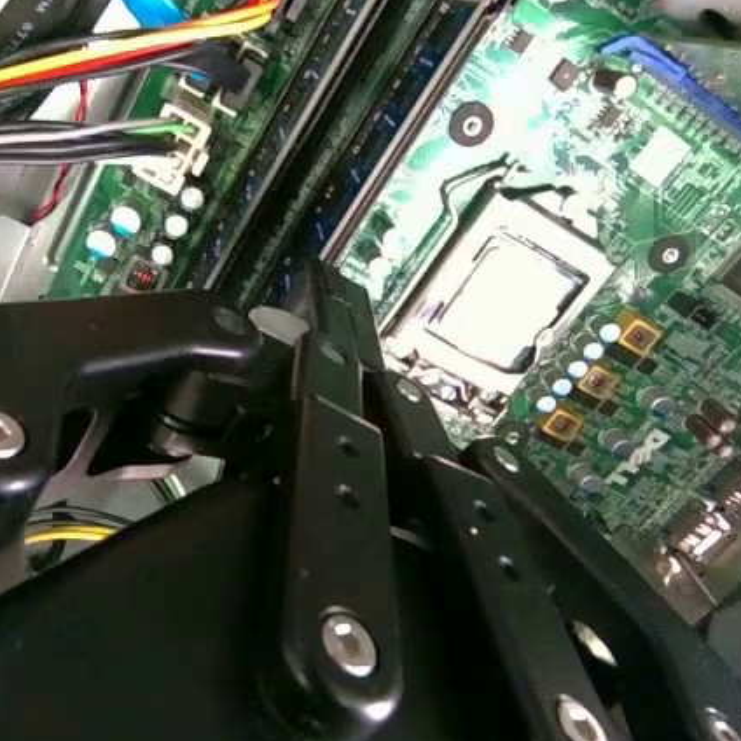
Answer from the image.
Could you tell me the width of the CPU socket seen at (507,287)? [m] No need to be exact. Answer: The real width of the CPU socket seen at (507,287) is roughly 0.05 m.
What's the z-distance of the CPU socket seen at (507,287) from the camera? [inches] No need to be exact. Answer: The camera sees the CPU socket seen at (507,287) at a depth of 8 in.
